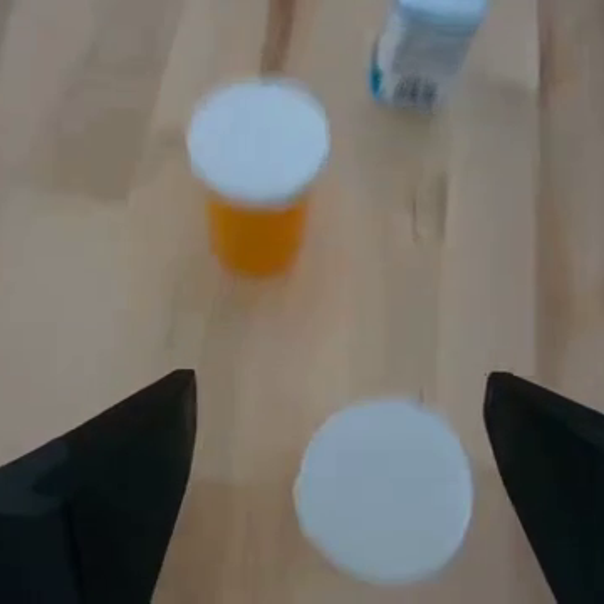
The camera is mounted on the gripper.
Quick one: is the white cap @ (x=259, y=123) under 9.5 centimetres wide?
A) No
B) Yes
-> B) Yes
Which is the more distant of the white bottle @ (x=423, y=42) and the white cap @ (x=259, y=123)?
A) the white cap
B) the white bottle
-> B) the white bottle
